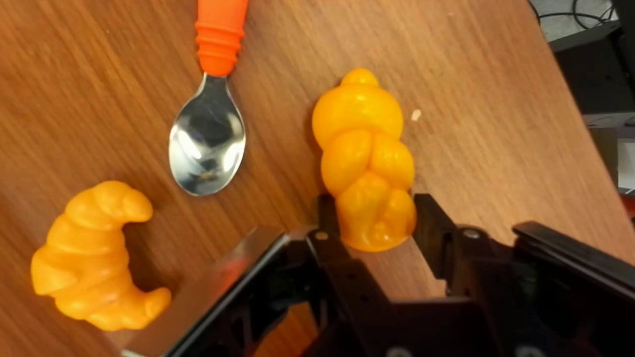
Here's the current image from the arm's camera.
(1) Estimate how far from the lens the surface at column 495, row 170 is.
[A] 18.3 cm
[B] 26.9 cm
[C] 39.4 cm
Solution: [A]
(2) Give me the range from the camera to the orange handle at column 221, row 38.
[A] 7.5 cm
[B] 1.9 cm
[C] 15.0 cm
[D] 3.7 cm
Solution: [C]
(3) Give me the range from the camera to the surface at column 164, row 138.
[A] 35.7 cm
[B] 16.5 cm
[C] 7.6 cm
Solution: [B]
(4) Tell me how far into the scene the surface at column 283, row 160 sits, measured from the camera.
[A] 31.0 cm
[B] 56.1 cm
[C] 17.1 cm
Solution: [C]
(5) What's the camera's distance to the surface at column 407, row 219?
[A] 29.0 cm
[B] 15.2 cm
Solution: [B]
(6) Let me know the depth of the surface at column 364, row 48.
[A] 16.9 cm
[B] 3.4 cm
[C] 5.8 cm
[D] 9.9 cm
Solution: [A]
